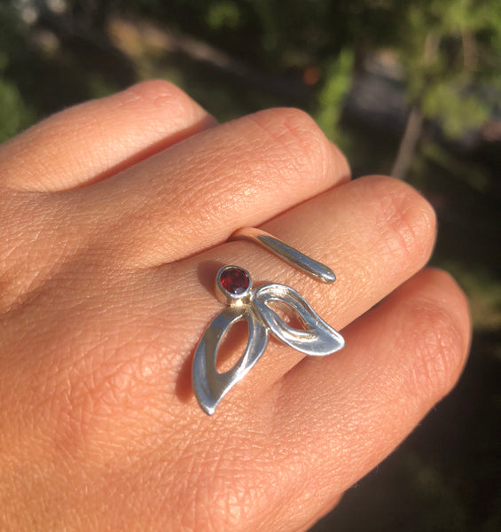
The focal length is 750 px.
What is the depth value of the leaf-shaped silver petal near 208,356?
10.9 cm
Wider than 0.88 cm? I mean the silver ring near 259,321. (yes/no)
Yes
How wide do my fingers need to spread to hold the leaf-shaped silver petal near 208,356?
0.8 cm
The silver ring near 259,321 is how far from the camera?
11.3 cm
